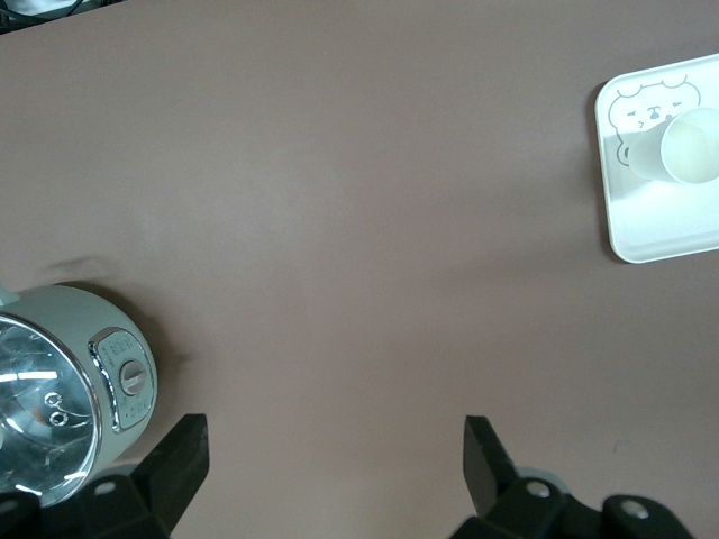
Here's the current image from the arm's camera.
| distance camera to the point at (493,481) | 4.5 inches. |
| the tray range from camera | 20.7 inches. |
